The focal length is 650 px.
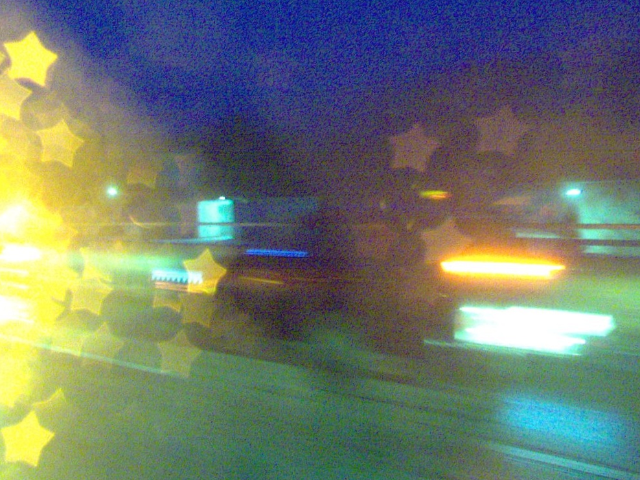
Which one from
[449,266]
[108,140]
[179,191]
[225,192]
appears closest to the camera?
[449,266]

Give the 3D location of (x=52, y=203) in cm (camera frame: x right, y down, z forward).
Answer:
(-3134, -403, 7217)

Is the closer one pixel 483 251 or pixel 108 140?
pixel 483 251

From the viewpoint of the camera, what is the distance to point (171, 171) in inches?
2567

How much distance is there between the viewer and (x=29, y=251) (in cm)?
633

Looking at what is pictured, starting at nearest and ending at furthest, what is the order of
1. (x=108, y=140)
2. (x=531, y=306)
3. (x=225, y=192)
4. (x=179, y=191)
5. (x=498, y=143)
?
(x=531, y=306), (x=498, y=143), (x=225, y=192), (x=179, y=191), (x=108, y=140)

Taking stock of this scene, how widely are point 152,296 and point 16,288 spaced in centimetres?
429

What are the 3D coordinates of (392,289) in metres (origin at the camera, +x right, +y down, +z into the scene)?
(0.57, 0.38, 5.43)

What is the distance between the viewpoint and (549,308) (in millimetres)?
4871

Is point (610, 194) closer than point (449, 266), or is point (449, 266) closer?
point (449, 266)

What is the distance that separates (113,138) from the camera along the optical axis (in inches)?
2937

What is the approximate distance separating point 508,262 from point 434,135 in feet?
118

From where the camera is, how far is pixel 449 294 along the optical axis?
514 cm

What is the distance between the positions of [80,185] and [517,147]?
167 feet

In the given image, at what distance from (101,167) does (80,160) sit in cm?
352

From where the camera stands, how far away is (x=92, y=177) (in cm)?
7105

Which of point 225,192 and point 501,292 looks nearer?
point 501,292

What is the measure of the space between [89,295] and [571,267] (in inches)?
341

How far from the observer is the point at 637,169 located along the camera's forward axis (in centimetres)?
4633

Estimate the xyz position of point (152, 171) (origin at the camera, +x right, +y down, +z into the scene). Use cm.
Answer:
(-1857, -737, 6963)

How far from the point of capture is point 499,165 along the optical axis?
39163 millimetres

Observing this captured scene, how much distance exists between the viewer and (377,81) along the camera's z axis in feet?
143

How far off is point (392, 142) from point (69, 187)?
5065cm
